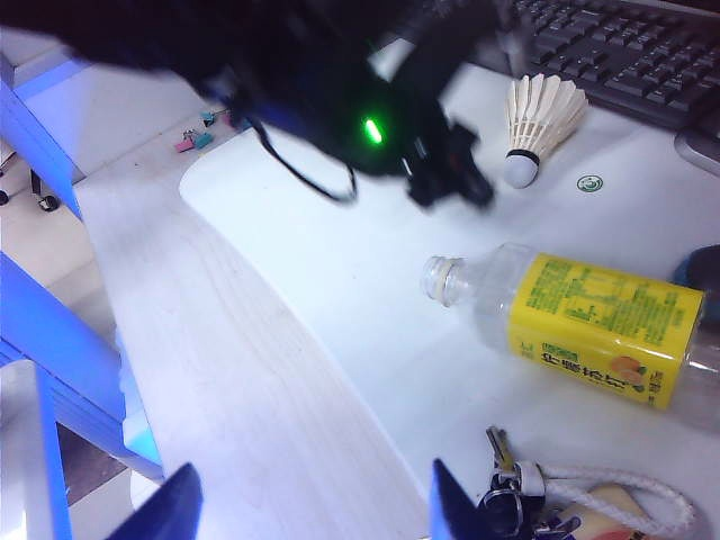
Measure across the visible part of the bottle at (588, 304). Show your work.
Physical size ≈ 6.1 cm
Edges: (563, 371), (602, 268)
Size in pixels = sqrt((602 - 563)^2 + (371 - 268)^2) = 110 px
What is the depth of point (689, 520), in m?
0.238
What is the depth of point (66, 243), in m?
2.126
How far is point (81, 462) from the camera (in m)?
1.373
